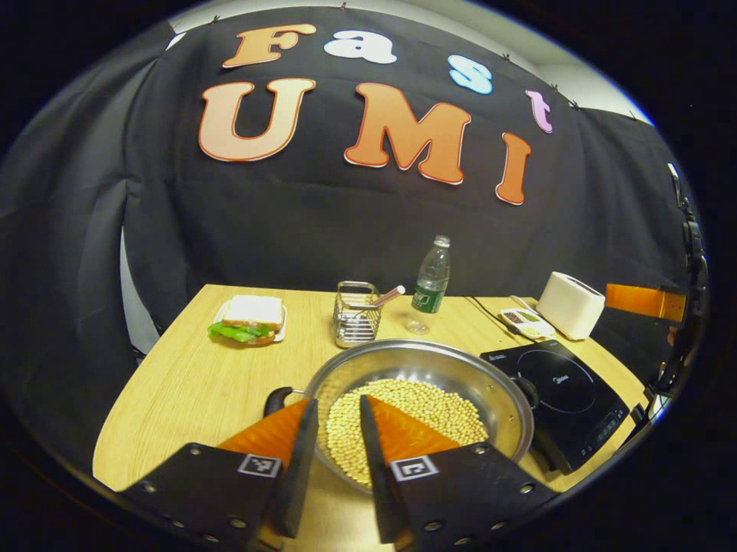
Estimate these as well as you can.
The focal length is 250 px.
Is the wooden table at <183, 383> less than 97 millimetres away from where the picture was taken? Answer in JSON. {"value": false}
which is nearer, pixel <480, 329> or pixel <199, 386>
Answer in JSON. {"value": "pixel <199, 386>"}
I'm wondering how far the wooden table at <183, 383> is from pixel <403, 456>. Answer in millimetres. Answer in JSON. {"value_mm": 322}
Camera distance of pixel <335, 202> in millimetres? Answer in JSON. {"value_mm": 646}
